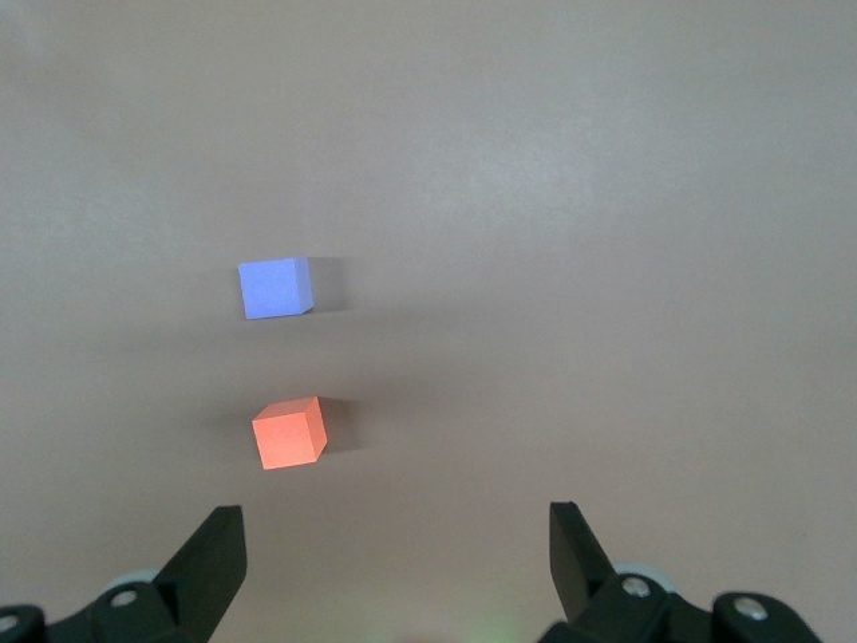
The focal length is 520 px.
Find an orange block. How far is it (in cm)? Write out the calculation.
Pixel: (289, 432)
Endpoints: (256, 440), (325, 427)
Size in pixels = sqrt((325 - 256)**2 + (440 - 427)**2) = 70 px
Actual size ~ 8.2 cm
Depth = focal length * actual size / size in pixels = 520 * 8.2 / 70 = 60.9 cm
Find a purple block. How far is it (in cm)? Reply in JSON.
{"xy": [273, 287], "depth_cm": 54.8}
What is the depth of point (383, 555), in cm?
67.4
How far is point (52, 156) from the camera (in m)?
0.59
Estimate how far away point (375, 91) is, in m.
0.57
